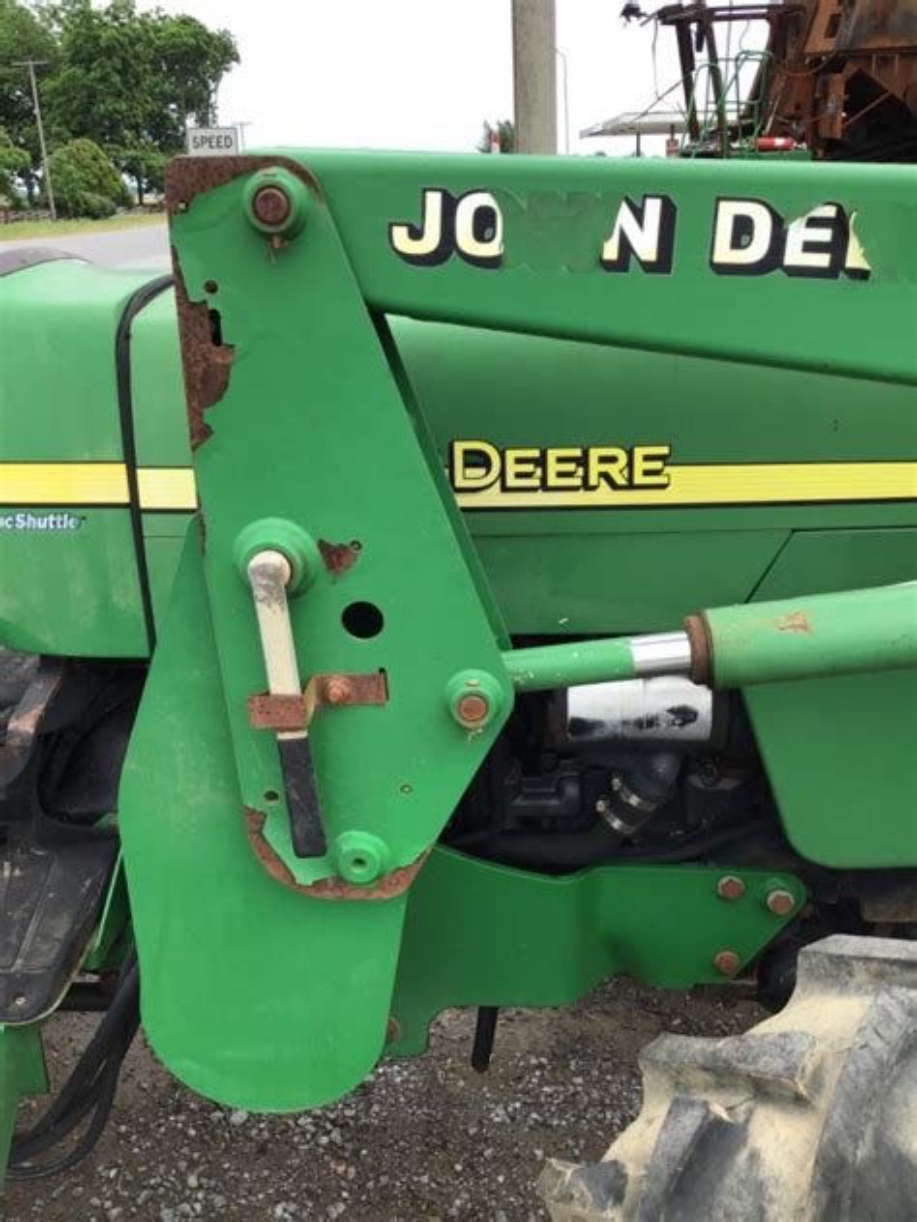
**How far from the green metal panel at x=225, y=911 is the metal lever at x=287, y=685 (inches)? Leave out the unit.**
9.9

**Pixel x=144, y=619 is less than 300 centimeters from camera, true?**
Yes

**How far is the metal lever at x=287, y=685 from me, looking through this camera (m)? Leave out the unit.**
1.475

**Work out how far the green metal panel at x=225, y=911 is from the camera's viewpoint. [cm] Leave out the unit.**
158.9

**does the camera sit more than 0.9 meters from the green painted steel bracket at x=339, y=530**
Yes

